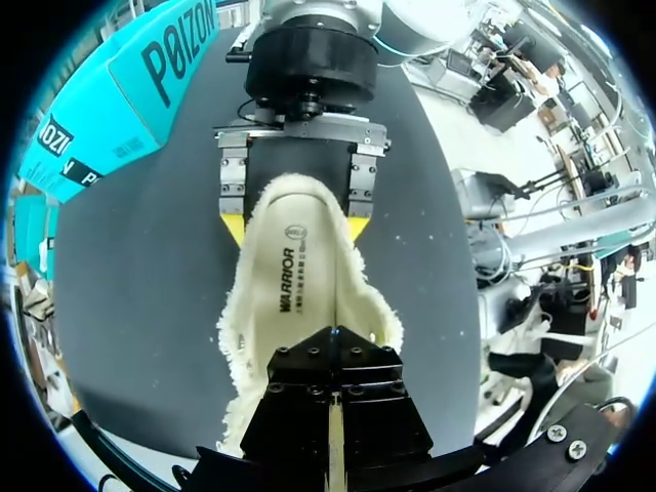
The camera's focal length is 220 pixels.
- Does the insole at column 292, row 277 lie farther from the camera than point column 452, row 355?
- No
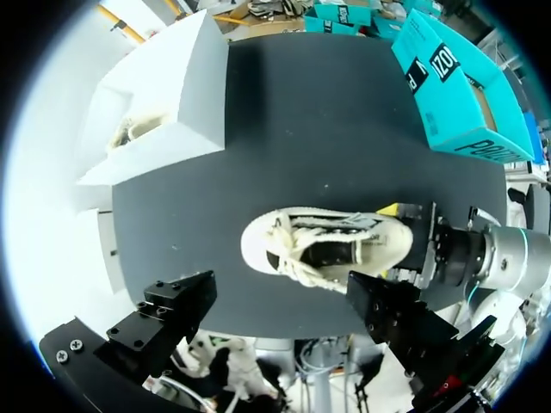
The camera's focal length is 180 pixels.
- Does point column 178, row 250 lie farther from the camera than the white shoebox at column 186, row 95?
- Yes
